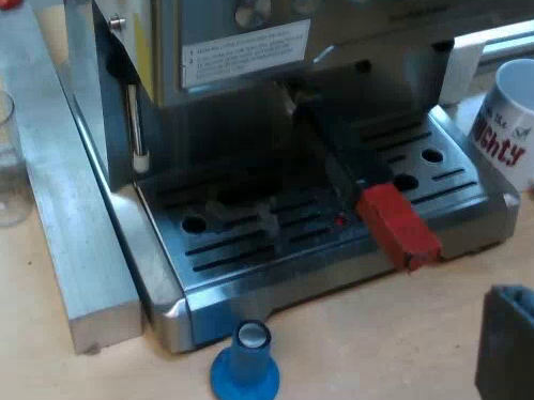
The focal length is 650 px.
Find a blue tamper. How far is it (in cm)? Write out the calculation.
Position in the image: (245, 368)
Edges: (223, 350), (278, 388)
Span in the image = √((278 - 223)² + (388 - 350)²) = 67 px
True span ≈ 4.8 cm
Depth = focal length × true span / span in the image = 650 × 4.8 / 67 = 46.6 cm
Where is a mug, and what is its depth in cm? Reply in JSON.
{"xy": [517, 125], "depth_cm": 56.8}
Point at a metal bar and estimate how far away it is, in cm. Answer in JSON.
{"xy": [56, 184], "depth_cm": 53.2}
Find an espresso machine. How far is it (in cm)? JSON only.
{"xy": [291, 24], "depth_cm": 32.7}
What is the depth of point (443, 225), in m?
0.519
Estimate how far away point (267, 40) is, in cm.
32.8
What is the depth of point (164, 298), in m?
0.461
